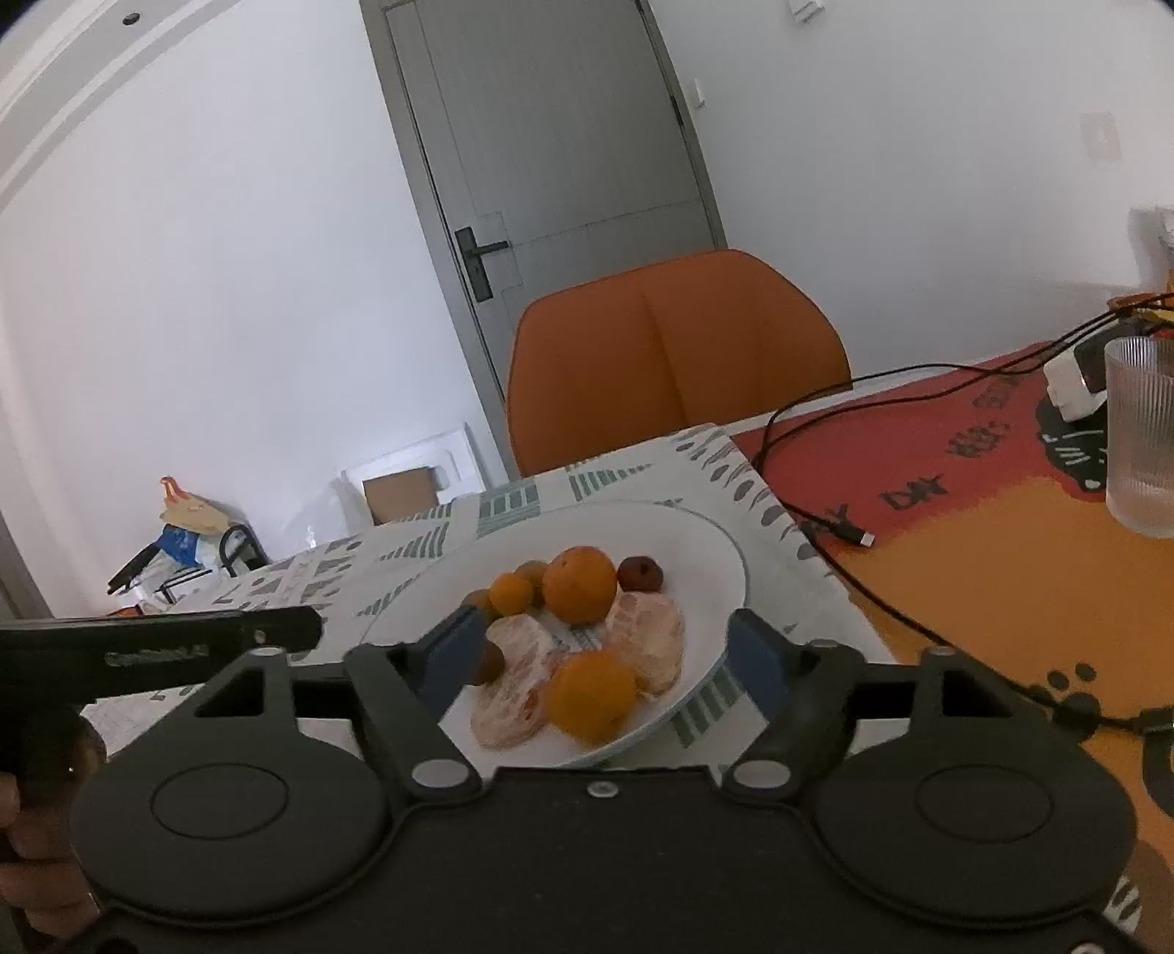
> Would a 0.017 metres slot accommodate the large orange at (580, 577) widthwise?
Nope
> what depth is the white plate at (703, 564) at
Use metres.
0.282 metres
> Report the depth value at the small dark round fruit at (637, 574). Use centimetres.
29.4 centimetres
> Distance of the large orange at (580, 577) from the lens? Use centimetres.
28.5 centimetres
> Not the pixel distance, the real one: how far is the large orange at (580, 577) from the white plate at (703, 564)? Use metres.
0.064 metres
